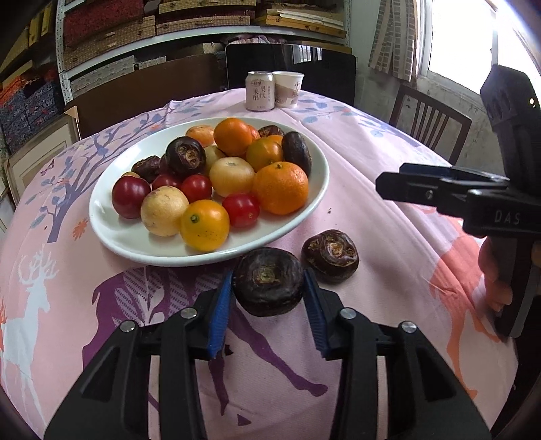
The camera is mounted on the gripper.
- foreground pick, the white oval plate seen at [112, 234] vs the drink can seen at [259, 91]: The white oval plate.
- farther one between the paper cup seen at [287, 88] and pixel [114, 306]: The paper cup seen at [287, 88].
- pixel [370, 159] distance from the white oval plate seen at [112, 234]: 32cm.
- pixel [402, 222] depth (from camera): 18cm.
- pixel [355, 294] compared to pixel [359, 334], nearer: Pixel [359, 334].
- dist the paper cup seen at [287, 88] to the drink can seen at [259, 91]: 7cm.
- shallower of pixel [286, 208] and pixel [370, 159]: Pixel [286, 208].
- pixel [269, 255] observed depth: 12cm.
